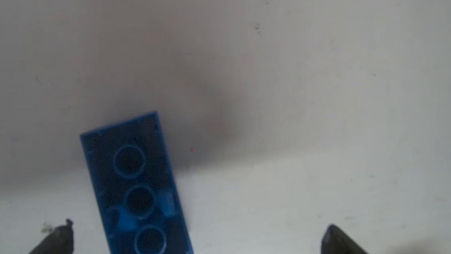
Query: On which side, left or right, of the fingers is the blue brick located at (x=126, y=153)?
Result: The answer is left.
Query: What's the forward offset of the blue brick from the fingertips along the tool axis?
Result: 24 millimetres or so.
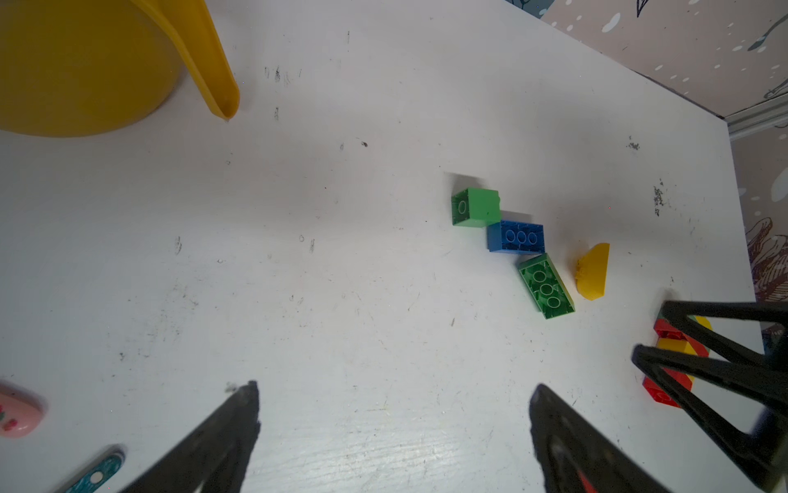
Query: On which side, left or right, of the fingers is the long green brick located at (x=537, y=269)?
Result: The answer is right.
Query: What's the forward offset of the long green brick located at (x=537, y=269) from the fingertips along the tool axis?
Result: 202 millimetres or so.
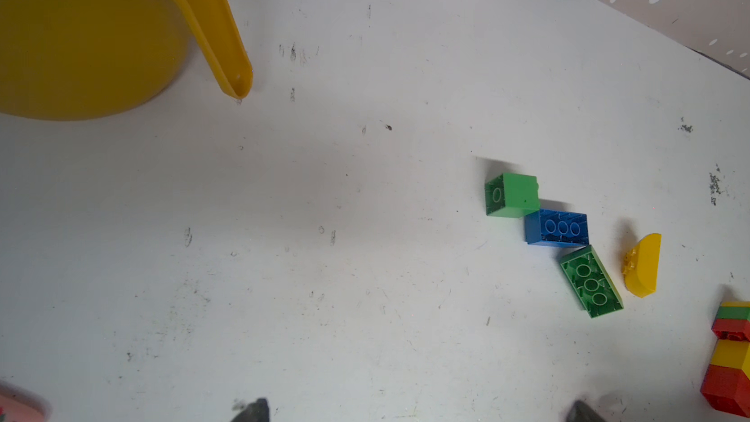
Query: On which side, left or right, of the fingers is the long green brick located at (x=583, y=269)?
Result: The answer is right.
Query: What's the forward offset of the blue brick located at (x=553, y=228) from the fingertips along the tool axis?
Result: 213 millimetres or so.
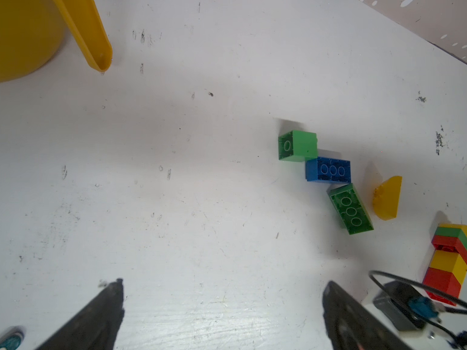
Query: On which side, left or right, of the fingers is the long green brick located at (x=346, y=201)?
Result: The answer is right.
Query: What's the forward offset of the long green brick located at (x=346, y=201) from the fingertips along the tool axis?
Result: 184 millimetres or so.
